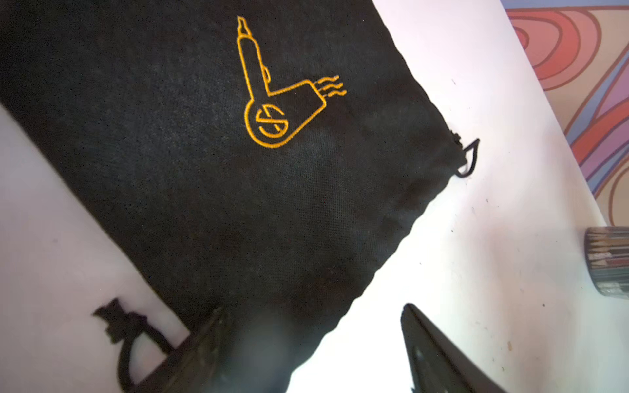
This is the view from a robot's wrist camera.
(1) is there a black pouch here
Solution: Yes
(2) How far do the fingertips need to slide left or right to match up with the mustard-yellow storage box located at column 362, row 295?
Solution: Can't see any mustard-yellow storage box
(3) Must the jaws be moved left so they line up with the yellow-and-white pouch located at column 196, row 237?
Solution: No yellow-and-white pouch in this image
